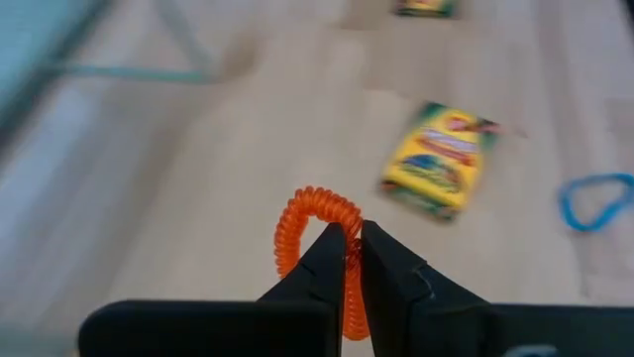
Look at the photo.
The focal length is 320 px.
Input: Relative to the camera, is the spot at pixel (224,44) farther off than the spot at pixel (557,78)?
Output: Yes.
Input: What's the straight distance from the spot at pixel (97,63) over to the spot at pixel (79,79) (centimeters)?
Output: 3.3
Input: Estimate the distance from the camera to the spot at pixel (423,122). Measure in centimeters.
Output: 31.6
Input: Based on this photo, what's the distance between the spot at pixel (612,232) and the spot at pixel (224,44) (centimeters)?
Output: 46.2
Input: distance from camera to the spot at pixel (612,232) (centimeters)?
Output: 25.5
Input: The spot at pixel (97,63) or the spot at pixel (437,199), which one's closer?
Output: spot at pixel (437,199)
